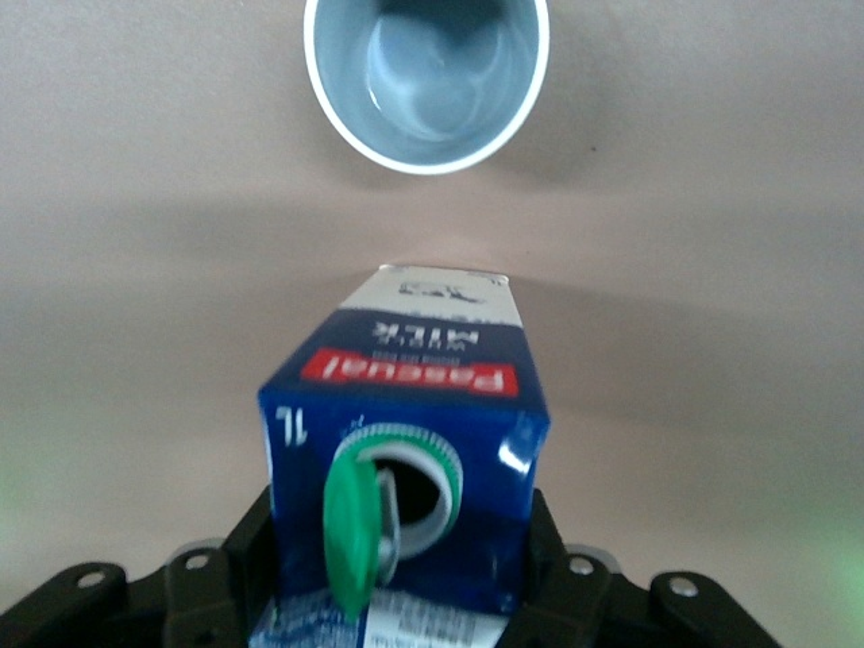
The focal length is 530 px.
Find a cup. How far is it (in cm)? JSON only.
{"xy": [427, 84], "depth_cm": 26.1}
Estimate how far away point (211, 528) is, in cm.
39.1
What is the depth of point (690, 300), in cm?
29.8
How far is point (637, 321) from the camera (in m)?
0.305
